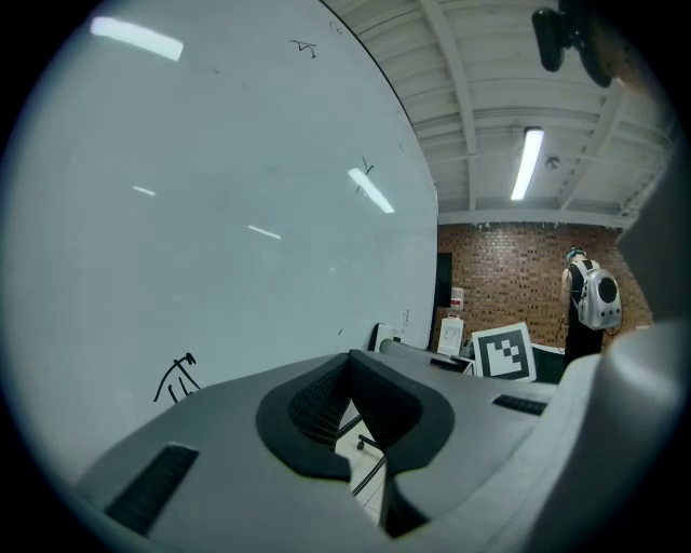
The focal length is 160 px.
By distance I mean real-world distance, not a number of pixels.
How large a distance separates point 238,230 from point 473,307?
9.368 feet

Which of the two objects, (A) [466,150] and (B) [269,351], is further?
(A) [466,150]

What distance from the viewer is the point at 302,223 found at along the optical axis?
13.6 centimetres

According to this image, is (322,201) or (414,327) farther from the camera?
(414,327)

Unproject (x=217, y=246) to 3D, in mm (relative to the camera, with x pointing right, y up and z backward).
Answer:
(-80, 18, -85)

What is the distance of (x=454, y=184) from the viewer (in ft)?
6.521

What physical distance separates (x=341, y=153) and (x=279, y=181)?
104 millimetres

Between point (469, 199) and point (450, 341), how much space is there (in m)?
2.136

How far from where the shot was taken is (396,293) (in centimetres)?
31.5

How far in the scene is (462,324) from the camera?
6.333ft

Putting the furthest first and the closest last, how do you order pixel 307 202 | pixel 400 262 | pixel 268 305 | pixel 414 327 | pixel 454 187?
pixel 454 187, pixel 414 327, pixel 400 262, pixel 307 202, pixel 268 305

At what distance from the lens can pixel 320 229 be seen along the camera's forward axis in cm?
15.3

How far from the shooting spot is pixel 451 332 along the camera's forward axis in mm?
1946

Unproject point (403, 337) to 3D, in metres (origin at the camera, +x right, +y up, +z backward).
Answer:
(0.138, -0.150, -0.369)

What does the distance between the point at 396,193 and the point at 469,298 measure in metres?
2.593

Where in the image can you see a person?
[573, 311]

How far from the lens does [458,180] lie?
74.69 inches

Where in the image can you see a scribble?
(178, 378)

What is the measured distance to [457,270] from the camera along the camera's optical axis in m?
2.290
